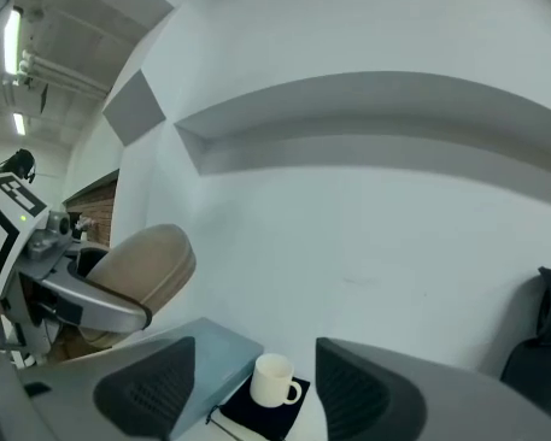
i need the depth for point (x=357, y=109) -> Close to 45.0 centimetres.
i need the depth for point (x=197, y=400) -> Close to 20.5 centimetres.
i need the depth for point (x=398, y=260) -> Close to 39.5 centimetres.
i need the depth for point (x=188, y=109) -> Close to 54.1 centimetres.
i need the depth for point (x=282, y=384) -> Close to 27.7 centimetres.
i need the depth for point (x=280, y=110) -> Close to 50.3 centimetres.
